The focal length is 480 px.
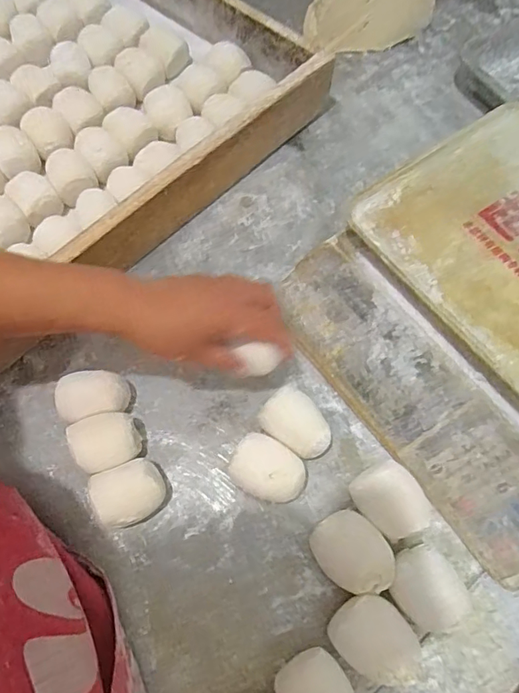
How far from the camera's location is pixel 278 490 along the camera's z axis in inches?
15.93

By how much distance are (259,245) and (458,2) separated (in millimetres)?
493

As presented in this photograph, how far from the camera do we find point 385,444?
45.6cm

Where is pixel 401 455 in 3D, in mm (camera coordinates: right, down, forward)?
(125, 100, 448)

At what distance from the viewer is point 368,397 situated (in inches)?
18.16

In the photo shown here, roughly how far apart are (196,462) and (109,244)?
0.758 ft

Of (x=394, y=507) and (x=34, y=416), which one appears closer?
(x=394, y=507)

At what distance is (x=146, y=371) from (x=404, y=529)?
275mm

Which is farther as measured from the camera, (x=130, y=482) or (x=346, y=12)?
(x=346, y=12)

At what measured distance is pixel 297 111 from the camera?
594mm

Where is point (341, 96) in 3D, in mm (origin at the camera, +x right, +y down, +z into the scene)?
(101, -322, 664)

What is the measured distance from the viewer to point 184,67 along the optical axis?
622 mm

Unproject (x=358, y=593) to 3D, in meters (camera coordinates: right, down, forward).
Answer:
(0.075, 0.195, 0.381)

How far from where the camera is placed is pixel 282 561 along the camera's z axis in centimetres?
41.5

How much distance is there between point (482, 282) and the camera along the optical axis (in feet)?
1.421

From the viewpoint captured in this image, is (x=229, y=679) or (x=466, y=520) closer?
(x=229, y=679)

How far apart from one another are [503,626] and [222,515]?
24.5cm

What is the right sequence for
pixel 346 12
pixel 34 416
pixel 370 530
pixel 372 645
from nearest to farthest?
1. pixel 372 645
2. pixel 370 530
3. pixel 34 416
4. pixel 346 12

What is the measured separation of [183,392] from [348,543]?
0.666 feet

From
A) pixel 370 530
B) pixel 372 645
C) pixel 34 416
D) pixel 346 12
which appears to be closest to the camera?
pixel 372 645

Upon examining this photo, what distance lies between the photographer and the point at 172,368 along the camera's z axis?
481mm

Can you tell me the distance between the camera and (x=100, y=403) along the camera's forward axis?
0.425 metres

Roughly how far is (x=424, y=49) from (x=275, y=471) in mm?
613
